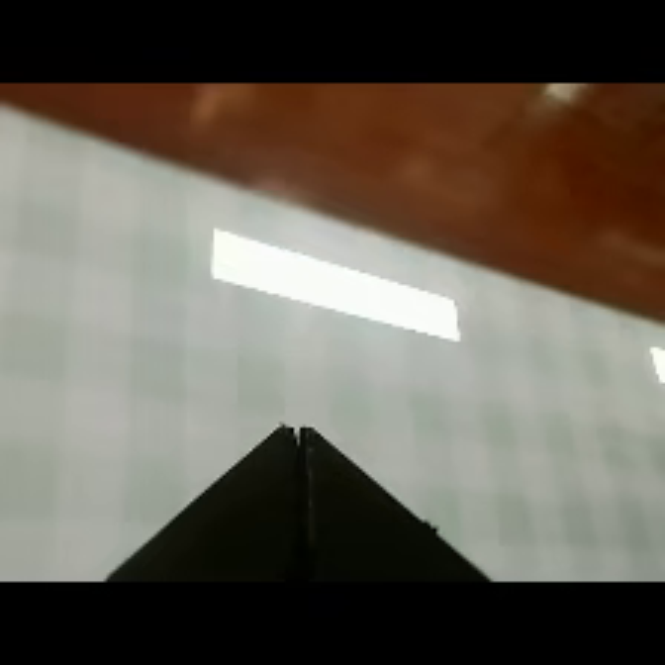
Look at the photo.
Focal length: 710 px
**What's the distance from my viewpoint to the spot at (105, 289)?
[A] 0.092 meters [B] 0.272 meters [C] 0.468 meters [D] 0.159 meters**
C

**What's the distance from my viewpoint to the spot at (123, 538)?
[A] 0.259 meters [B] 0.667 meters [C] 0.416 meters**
C

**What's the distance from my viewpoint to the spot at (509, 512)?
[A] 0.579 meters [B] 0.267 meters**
A

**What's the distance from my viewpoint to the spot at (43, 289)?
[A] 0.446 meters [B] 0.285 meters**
A

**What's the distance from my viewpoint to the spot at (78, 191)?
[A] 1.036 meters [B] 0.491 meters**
B

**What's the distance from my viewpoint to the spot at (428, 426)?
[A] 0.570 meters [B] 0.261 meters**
A

